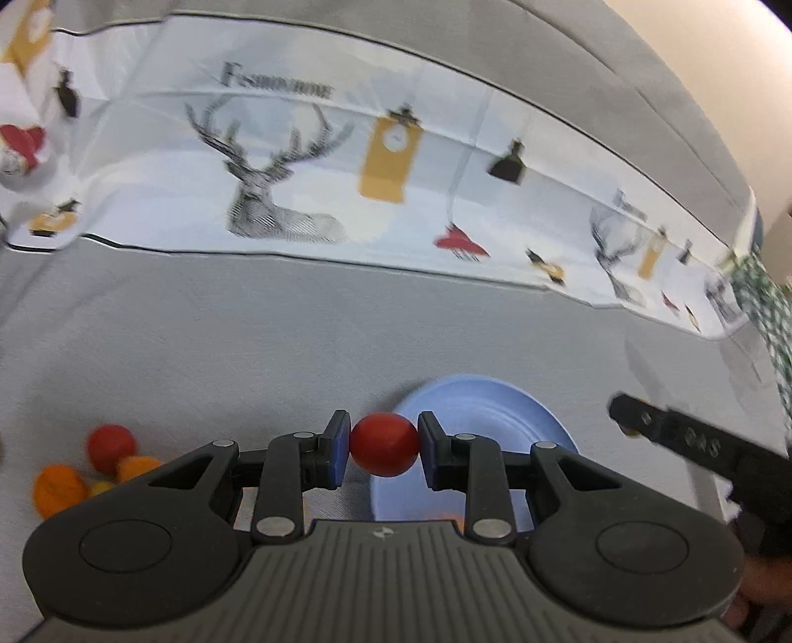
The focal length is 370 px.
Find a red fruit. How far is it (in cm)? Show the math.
Position in the image: (383, 443)
Endpoints: (384, 412), (384, 476)
Apparent size = 476 - 412 = 64 px
True size ≈ 2.6 cm
Depth = focal length × true size / apparent size = 370 × 2.6 / 64 = 15.0 cm
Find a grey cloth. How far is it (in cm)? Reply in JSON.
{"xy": [182, 349], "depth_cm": 24.0}
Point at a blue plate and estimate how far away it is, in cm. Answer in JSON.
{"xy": [476, 405], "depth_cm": 29.6}
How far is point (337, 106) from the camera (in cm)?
36.5
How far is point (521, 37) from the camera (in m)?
0.33
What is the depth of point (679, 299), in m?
0.73
